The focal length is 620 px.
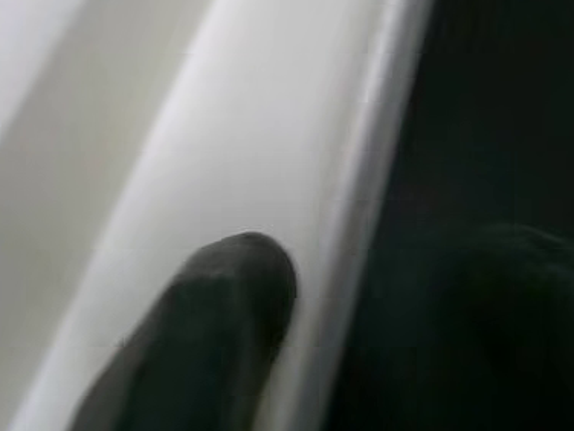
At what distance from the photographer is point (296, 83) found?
0.437ft

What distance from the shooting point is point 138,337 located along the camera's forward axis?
71 millimetres

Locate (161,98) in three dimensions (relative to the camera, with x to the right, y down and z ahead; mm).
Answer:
(-27, -26, 138)

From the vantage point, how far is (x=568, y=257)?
7.4 cm

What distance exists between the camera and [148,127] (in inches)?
5.27

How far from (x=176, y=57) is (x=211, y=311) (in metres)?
0.087

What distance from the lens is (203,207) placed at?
0.123 meters

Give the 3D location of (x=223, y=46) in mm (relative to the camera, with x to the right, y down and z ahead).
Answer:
(-14, -39, 143)

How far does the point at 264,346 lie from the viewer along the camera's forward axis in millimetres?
80

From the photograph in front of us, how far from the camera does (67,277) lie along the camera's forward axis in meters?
0.118

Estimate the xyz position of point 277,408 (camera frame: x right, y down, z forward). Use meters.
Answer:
(-0.001, 0.028, 0.090)

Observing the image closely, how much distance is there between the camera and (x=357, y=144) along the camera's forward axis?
0.401 ft

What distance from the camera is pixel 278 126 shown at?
0.128 meters

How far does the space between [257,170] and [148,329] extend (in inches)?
2.27

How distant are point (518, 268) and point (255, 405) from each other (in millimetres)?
37
